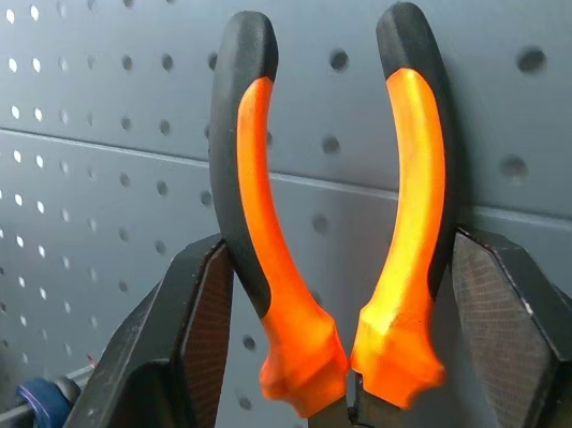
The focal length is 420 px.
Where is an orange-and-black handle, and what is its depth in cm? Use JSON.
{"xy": [305, 366], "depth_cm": 8.6}
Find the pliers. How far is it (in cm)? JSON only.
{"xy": [396, 365], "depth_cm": 8.6}
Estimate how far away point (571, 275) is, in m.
0.094
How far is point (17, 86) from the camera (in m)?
0.216
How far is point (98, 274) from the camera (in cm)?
19.6
